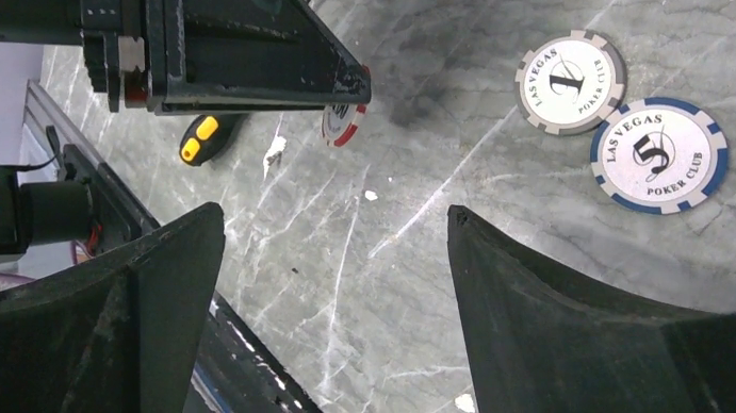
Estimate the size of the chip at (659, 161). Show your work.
Real size ≈ 3.9 cm
Opposite edges: (659, 98), (659, 213)
Size in the image = 213 - 98 = 115 px
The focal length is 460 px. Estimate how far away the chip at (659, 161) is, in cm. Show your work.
Distance = focal length · real size / size in the image = 460 · 3.9 / 115 = 15.6 cm
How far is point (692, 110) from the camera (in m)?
0.149
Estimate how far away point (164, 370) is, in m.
0.103
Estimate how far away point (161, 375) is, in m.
0.101
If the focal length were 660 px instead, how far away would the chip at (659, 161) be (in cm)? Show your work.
Distance = focal length · real size / size in the image = 660 · 3.9 / 115 = 22.4 cm
